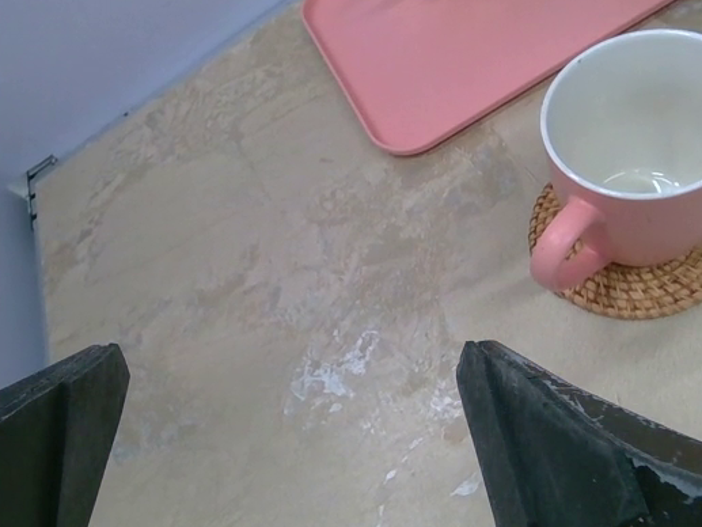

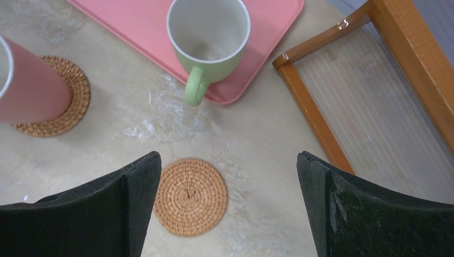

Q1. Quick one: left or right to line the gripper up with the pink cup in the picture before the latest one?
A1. right

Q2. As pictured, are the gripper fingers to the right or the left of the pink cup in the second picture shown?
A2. right

